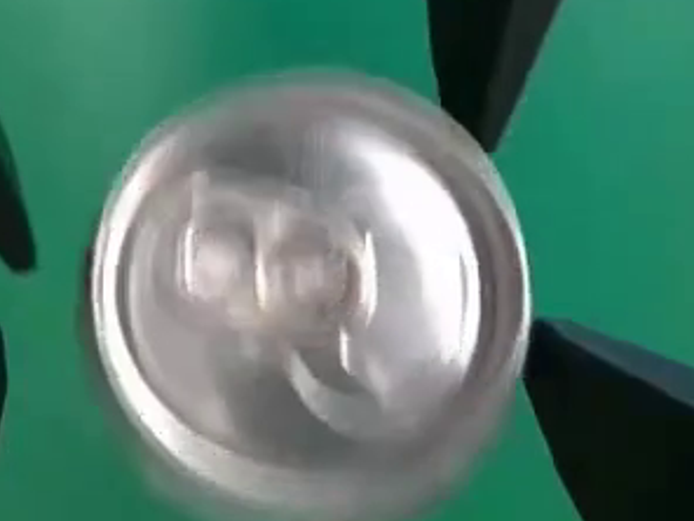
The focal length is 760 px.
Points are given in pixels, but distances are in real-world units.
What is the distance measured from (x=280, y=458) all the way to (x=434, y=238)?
32 mm

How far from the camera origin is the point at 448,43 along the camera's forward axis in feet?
0.420

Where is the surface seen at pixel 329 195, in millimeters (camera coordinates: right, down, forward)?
(-2, -8, 92)

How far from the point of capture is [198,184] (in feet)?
0.295

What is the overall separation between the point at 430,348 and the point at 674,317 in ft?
0.497

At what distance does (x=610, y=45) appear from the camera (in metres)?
0.239

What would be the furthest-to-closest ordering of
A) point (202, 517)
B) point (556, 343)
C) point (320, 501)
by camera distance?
point (202, 517), point (556, 343), point (320, 501)

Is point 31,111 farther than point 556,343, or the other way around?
point 31,111

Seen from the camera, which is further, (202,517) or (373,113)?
(202,517)

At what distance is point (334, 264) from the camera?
0.295 ft

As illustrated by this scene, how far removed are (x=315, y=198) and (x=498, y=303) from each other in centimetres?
2.5

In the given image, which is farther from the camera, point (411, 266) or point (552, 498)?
point (552, 498)

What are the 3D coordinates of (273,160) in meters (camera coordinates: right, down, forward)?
(-0.009, -0.012, 0.093)

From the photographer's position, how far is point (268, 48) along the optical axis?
22.7cm

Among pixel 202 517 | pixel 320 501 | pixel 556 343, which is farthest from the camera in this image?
pixel 202 517

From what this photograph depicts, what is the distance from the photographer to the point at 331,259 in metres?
0.090

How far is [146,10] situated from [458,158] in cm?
16.3

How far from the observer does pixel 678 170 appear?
0.232 m

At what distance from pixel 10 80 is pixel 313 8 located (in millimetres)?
95

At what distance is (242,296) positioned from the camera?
0.286 feet

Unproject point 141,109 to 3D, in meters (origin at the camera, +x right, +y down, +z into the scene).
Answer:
(-0.061, -0.045, 0.218)

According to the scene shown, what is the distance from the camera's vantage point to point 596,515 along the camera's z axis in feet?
0.328

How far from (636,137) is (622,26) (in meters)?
0.035
